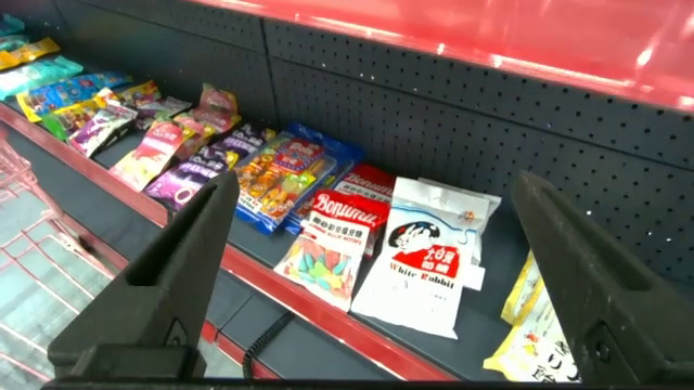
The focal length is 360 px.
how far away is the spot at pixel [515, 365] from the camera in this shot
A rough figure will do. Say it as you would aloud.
forty-two centimetres
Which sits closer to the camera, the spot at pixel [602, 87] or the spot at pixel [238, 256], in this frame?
the spot at pixel [602, 87]
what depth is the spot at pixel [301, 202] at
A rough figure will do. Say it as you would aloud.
sixty-one centimetres
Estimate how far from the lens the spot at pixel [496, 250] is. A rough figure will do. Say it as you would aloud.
fifty-six centimetres
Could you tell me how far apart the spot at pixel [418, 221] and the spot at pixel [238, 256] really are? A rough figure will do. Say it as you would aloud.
twenty-eight centimetres
